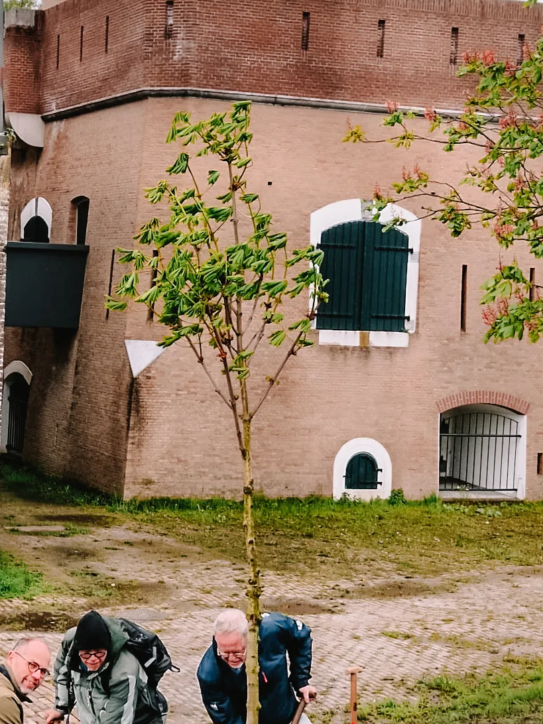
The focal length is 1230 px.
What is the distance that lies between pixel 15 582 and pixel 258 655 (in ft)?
26.6

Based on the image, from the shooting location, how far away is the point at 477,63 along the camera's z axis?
31.7 feet

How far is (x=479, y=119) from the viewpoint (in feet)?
31.1

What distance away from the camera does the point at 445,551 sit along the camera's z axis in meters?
17.9

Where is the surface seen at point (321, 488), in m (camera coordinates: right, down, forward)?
(0.84, 2.12, 20.66)

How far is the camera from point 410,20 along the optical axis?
21.0 m

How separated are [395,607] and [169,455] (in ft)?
21.4

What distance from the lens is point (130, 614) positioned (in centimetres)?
1312

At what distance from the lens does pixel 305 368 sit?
20538 millimetres

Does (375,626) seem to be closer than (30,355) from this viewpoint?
Yes

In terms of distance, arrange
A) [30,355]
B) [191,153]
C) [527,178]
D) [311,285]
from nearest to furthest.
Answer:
1. [311,285]
2. [527,178]
3. [191,153]
4. [30,355]

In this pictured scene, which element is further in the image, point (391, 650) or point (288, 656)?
point (391, 650)

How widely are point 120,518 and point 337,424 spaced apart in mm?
4103

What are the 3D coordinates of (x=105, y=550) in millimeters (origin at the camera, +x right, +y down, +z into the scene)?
(-2248, 2551, 16437)

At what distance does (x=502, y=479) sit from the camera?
22290mm

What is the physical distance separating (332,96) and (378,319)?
12.4 feet

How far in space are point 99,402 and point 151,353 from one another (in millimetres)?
1747

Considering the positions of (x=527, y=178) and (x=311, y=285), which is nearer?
(x=311, y=285)

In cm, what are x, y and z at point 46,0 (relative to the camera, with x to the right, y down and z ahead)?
(-461, -741, 2513)

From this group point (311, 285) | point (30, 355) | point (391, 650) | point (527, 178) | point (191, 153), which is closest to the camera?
point (311, 285)

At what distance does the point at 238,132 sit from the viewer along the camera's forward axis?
6.23 meters

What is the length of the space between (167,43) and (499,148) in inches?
466

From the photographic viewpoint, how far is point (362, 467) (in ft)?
68.7
